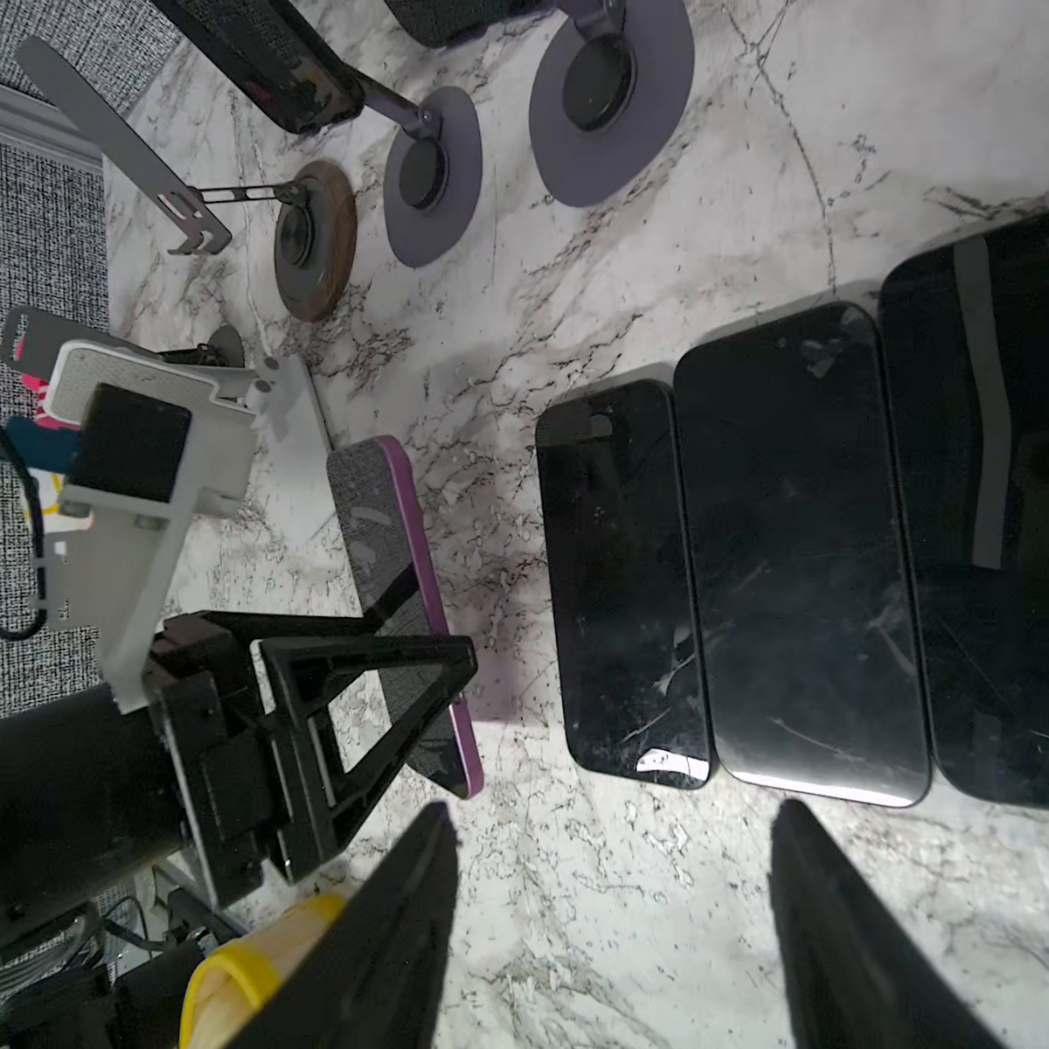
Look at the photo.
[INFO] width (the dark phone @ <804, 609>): 6.8 cm
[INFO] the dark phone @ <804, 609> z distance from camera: 19.1 cm
